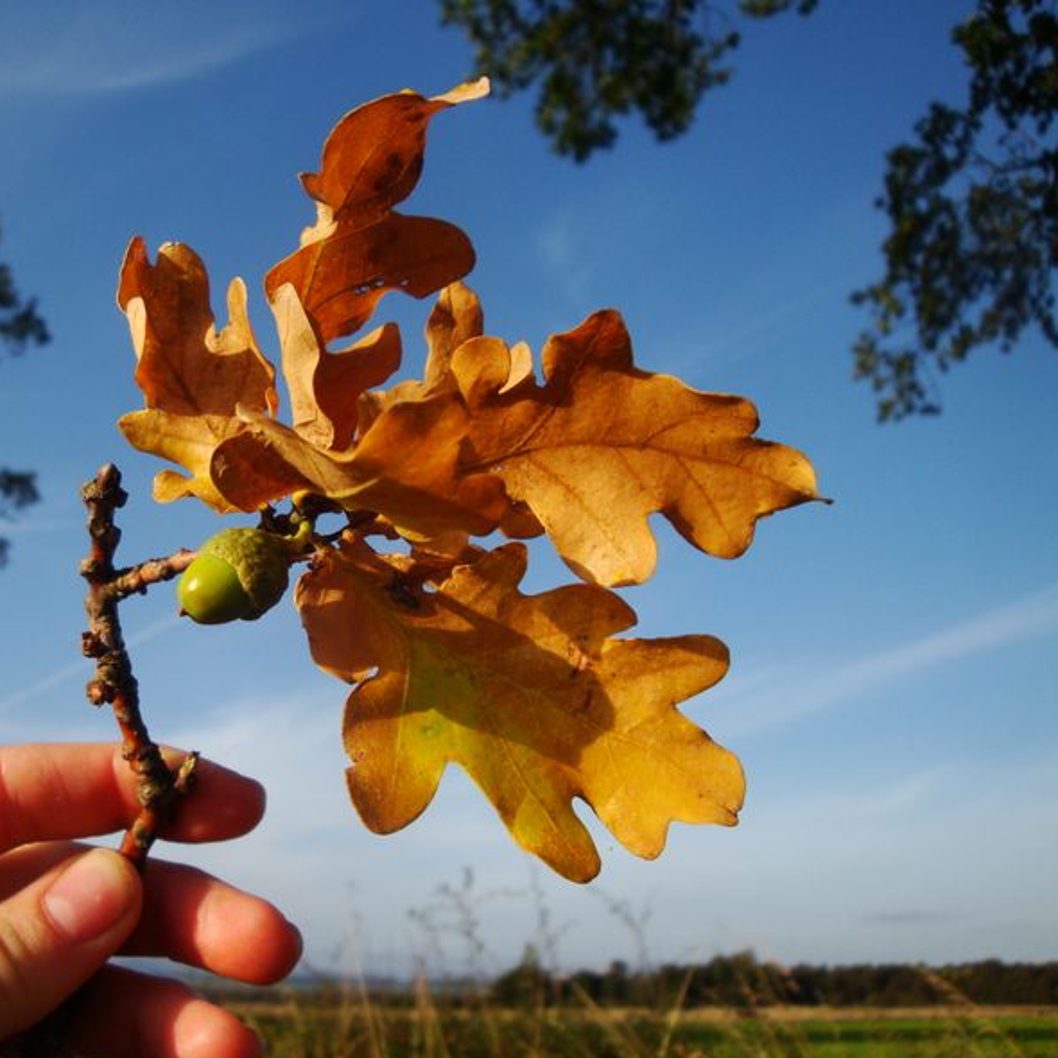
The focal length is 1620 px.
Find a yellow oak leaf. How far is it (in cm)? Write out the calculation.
Position in the image: (515, 703)
Edges: (296, 603), (741, 797)
Apparent size = sqrt((741 - 296)^2 + (797 - 603)^2) = 485 px
Actual size ≈ 7.9 cm
Distance = focal length * actual size / apparent size = 1620 * 7.9 / 485 = 26.4 cm
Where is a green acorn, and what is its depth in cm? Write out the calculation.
Position in the image: (235, 576)
Edges: (182, 608), (289, 544)
Apparent size = sqrt((289 - 182)^2 + (608 - 544)^2) = 125 px
Actual size ≈ 2.0 cm
Distance = focal length * actual size / apparent size = 1620 * 2.0 / 125 = 25.9 cm
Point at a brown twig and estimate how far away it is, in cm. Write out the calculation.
Position in the image: (117, 659)
Edges: (99, 472), (142, 863)
Apparent size = sqrt((142 - 99)^2 + (863 - 472)^2) = 393 px
Actual size ≈ 6.8 cm
Distance = focal length * actual size / apparent size = 1620 * 6.8 / 393 = 28.0 cm
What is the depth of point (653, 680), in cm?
26.1
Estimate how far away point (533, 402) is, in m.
0.250
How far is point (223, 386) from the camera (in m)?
0.273
